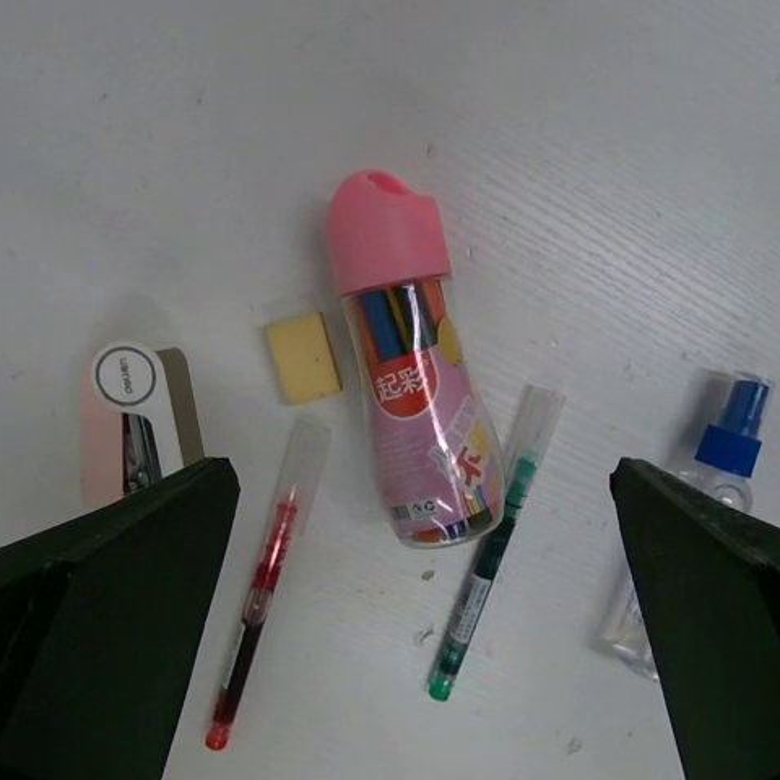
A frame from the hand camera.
the red pen at column 307, row 446 horizontal side vs hand: left
Euclidean distance to the pink cap at column 387, row 242 from fingertips (cm): 9.3
fingertip advance needed to reach the red pen at column 307, row 446 (cm): 6.5
remaining gripper advance to the tan eraser (cm): 8.4
the tan eraser lateral offset from the gripper axis (cm; use signs: + is left): +4.9
left or right from the jaws to the blue-capped bottle: right
